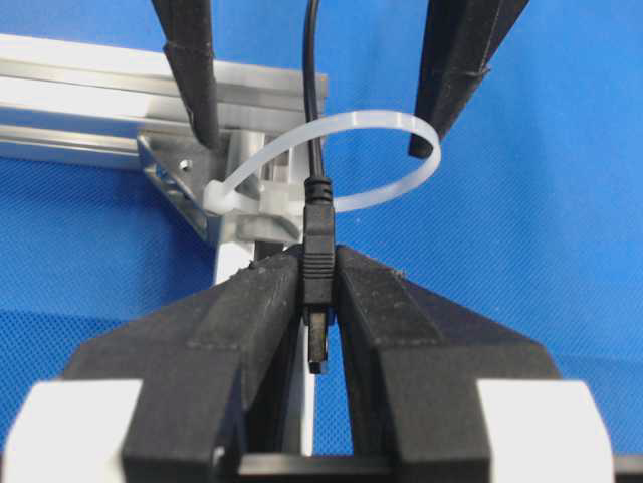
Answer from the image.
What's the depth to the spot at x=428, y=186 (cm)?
~24.0 cm
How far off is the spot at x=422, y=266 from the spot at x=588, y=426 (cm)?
~15.9 cm
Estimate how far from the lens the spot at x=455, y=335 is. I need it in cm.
~8.0 cm
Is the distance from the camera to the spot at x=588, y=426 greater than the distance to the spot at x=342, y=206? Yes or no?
no
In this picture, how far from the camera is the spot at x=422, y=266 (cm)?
~22.2 cm
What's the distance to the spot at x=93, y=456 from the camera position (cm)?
~6.1 cm
